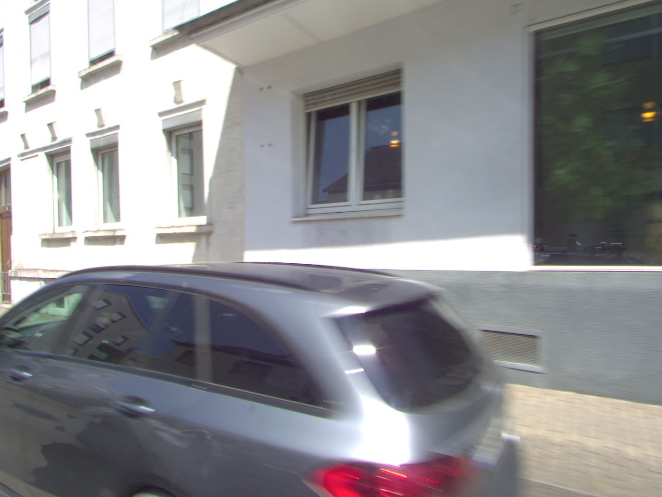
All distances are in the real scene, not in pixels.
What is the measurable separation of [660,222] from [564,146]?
111 cm

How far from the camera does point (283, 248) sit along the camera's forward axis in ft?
19.5

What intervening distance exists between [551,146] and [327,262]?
282 cm

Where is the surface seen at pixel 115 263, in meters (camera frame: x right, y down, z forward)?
(-4.30, 0.29, 8.19)

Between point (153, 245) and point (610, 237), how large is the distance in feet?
22.5

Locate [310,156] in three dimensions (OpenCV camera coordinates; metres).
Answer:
(-0.31, -1.28, 6.11)

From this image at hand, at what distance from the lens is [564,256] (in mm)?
4217

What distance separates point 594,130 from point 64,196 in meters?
10.8

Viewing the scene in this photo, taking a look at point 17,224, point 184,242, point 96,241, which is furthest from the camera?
point 17,224

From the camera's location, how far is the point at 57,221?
984 centimetres

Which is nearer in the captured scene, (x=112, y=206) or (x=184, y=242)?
(x=184, y=242)

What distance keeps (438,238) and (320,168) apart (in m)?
3.06

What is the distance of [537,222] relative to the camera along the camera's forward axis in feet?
14.9

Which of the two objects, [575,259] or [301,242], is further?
[301,242]

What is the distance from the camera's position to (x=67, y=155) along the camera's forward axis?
31.1ft

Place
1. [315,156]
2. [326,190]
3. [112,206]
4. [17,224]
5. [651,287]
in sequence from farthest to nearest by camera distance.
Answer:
[17,224] > [112,206] > [326,190] > [315,156] > [651,287]

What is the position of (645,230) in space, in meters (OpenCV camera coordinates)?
(3.41, -0.18, 4.72)

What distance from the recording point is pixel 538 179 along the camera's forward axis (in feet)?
15.3

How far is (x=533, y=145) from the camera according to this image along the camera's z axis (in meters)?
4.32

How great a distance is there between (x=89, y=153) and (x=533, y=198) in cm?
849

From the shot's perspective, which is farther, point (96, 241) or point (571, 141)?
point (96, 241)

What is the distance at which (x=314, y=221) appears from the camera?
5.65 m

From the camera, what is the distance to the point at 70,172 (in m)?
10.2
